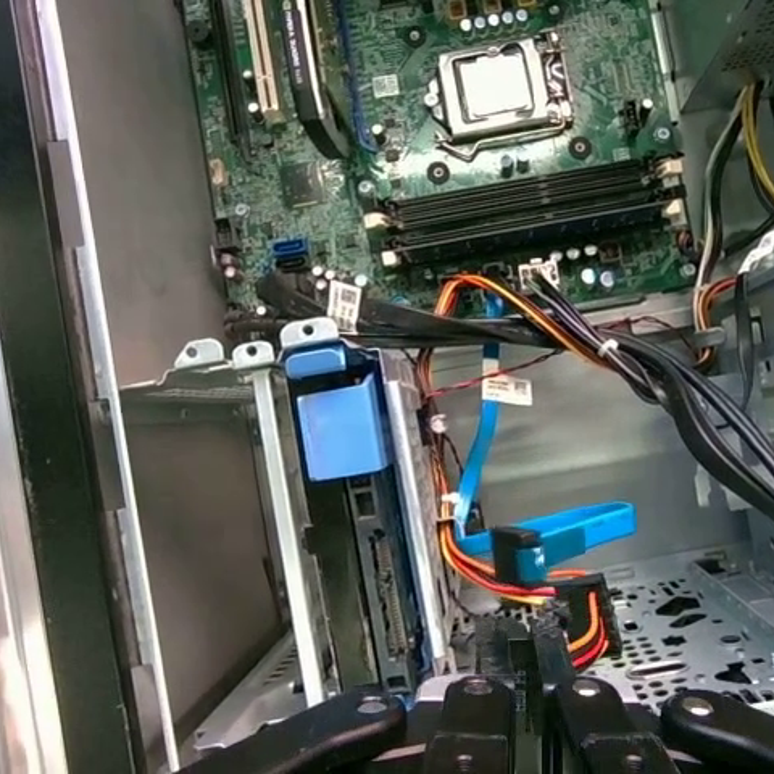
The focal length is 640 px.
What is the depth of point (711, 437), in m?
0.228
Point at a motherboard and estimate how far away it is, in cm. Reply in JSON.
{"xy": [397, 144], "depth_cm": 33.3}
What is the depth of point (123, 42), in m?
0.274
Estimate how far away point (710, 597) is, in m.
0.294
